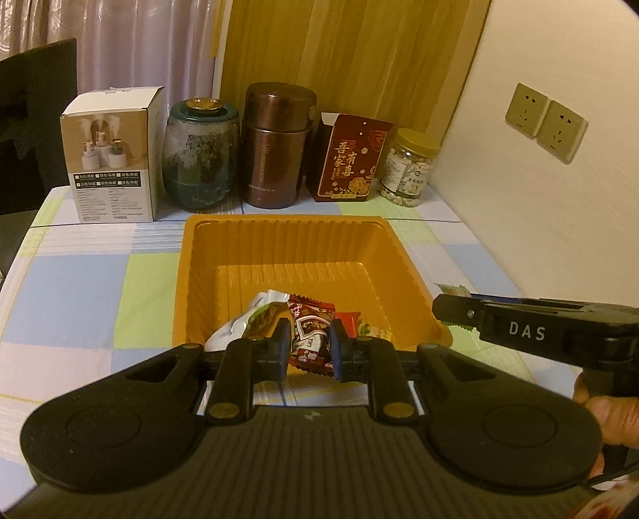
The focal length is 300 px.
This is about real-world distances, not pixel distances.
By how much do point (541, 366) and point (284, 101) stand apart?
56.8 cm

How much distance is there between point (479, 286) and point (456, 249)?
0.313ft

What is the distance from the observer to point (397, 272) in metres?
0.37

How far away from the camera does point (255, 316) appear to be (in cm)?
29.7

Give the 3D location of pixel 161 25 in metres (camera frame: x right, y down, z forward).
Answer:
(-0.610, -0.924, 0.825)

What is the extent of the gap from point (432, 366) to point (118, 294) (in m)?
0.36

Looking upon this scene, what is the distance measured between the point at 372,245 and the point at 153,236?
31.9 cm

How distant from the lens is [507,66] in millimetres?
417

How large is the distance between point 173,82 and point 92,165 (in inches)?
37.84

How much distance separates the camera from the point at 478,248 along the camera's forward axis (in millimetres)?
544

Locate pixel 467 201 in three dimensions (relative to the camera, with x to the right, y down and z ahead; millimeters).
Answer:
(347, -114, 594)

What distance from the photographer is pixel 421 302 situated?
0.32 m

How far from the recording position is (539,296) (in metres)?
0.43

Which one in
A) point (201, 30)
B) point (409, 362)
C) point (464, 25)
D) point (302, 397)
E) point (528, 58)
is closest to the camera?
point (409, 362)

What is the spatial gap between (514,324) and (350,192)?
1.470 ft

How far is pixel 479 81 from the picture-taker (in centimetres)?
49.5

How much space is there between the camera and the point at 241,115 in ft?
1.49

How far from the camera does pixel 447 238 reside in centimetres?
54.3

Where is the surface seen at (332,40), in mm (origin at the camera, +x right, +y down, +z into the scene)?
(37, -364, 418)

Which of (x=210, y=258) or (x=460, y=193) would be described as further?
(x=460, y=193)

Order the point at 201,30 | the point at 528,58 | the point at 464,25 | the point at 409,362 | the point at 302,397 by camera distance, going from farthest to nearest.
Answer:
the point at 201,30
the point at 464,25
the point at 528,58
the point at 302,397
the point at 409,362

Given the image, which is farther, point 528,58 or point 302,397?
point 528,58
